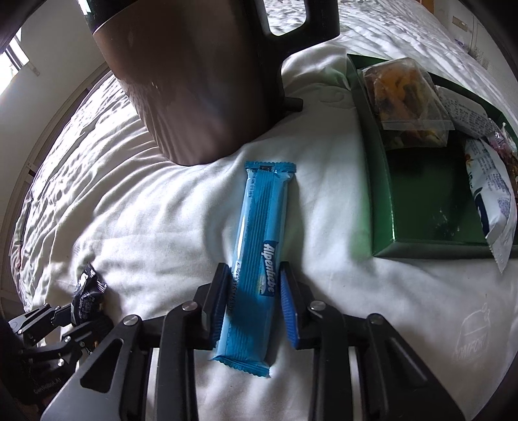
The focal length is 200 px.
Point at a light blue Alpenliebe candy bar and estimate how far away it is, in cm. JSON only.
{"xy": [245, 331], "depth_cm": 9.3}
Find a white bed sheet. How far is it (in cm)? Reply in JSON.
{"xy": [155, 224], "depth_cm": 14.0}
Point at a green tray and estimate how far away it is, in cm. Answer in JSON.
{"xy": [423, 215], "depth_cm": 9.9}
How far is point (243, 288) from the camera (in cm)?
10.1
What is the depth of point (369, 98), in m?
0.110
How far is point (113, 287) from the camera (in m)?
0.127
